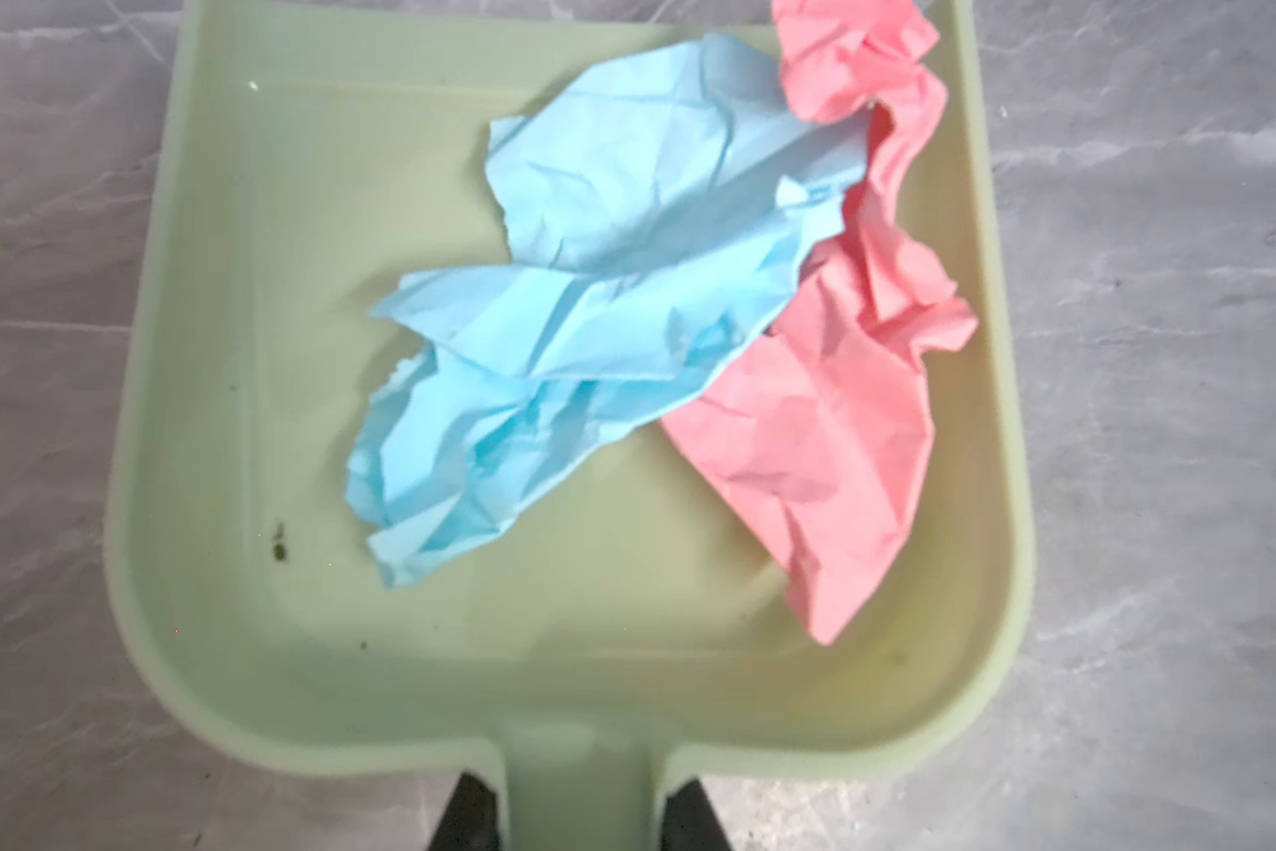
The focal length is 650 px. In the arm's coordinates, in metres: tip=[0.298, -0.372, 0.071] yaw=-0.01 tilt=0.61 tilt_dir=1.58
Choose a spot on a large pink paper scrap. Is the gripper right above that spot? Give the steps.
Large pink paper scrap: pixel (805, 432)
Going straight down, the gripper lands at: (572, 779)
Offset right in the picture ~ 0.037 m
Offset up in the picture ~ 0.047 m
Picture right, in the arm's axes = (cos(yaw), sin(yaw)) = (cos(-0.01), sin(-0.01)) = (1.000, -0.010)
Picture up, in the arm's axes = (-sin(yaw), cos(yaw)) = (0.010, 1.000)
Move = offset right * picture right + offset up * picture up = 0.037 * (1.000, -0.010) + 0.047 * (0.010, 1.000) = (0.037, 0.047) m
Target = tip + move = (0.298, -0.372) + (0.037, 0.047) = (0.335, -0.325) m
Length of the move = sqrt(0.037**2 + 0.047**2) = 0.060 m
Lined up (within 0.02 m)? 0.060 >= 0.02, so no
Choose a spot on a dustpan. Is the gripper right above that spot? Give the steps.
Dustpan: pixel (630, 566)
Going straight down, the gripper lands at: (572, 779)
Offset right in the picture ~ 0.009 m
Offset up in the picture ~ 0.027 m
Picture right, in the arm's axes = (cos(yaw), sin(yaw)) = (cos(-0.01), sin(-0.01)) = (1.000, -0.010)
Picture up, in the arm's axes = (-sin(yaw), cos(yaw)) = (0.010, 1.000)
Move = offset right * picture right + offset up * picture up = 0.009 * (1.000, -0.010) + 0.027 * (0.010, 1.000) = (0.009, 0.027) m
Target = tip + move = (0.298, -0.372) + (0.009, 0.027) = (0.307, -0.345) m
Length of the move = sqrt(0.009**2 + 0.027**2) = 0.028 m
Lined up (within 0.02 m)? 0.028 >= 0.02, so no
